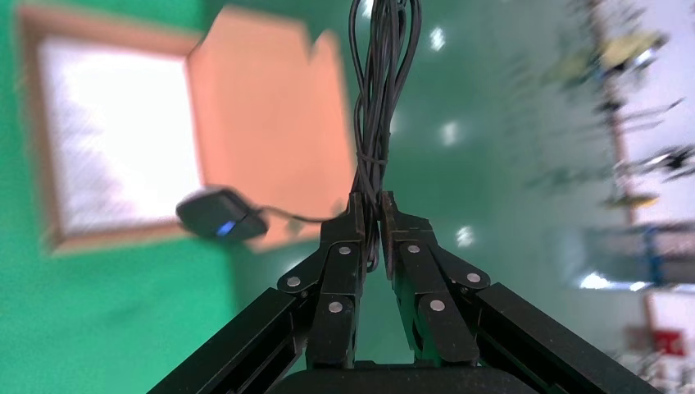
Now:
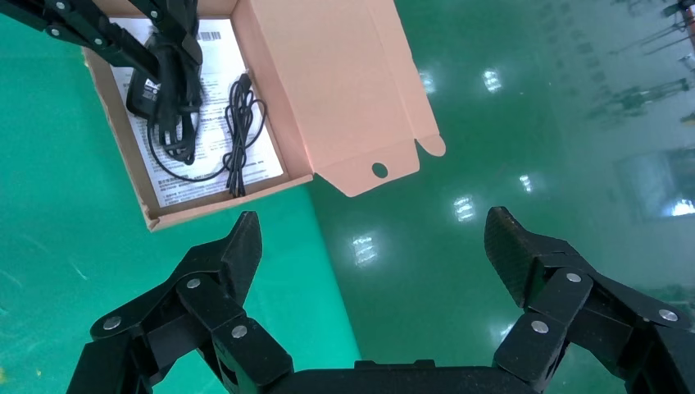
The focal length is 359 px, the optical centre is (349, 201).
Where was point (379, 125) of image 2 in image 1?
[323, 172]
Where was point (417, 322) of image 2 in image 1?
hidden
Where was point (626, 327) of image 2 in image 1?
on the gripper
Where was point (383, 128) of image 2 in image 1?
[326, 174]
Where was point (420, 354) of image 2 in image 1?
out of view
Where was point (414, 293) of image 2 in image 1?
hidden
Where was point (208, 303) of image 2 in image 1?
on the gripper
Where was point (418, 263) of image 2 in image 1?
hidden
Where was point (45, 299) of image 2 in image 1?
out of view
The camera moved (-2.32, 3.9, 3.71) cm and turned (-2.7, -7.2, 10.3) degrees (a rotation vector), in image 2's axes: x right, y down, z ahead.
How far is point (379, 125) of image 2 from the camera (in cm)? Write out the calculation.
Match in image 1: (323, 172)
Lens distortion: small
Without the rotation = (323, 172) rotated by (2.7, 7.2, -10.3) degrees = (362, 156)
Parallax in y = 156 − 125 = 31 px
Pixels from centre = 156 − 201 = -45 px
Depth = (focal length × move down − pixels from centre × move ahead) / parallax = (359 × 3.9 − (-45) × 3.71) / 31 = (1400.1 − (-166.95)) / 31 = 1567.05 / 31 = 50.5 cm
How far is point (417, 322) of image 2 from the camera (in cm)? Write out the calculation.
Match in image 1: hidden, so can't triangulate
Depth by eye ≈ 56.2 cm
